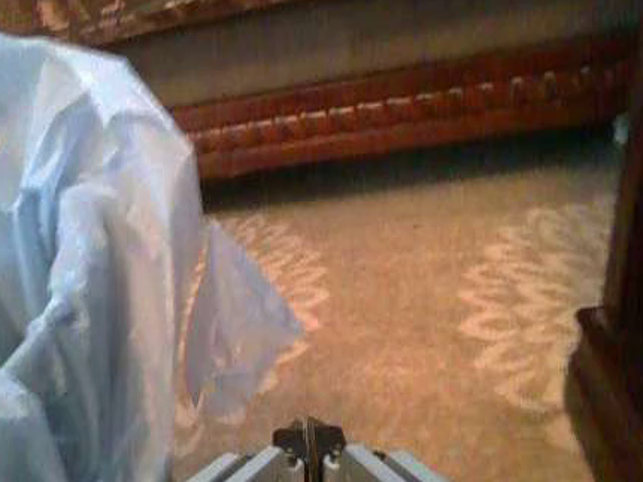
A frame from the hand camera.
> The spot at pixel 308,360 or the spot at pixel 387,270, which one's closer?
The spot at pixel 308,360
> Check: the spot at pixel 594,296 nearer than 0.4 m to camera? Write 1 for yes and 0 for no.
0
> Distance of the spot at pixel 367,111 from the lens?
Approximately 0.698 m
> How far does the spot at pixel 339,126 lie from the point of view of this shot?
Approximately 0.705 m
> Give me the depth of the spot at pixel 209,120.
Approximately 0.718 m
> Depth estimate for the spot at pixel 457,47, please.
Approximately 0.682 m
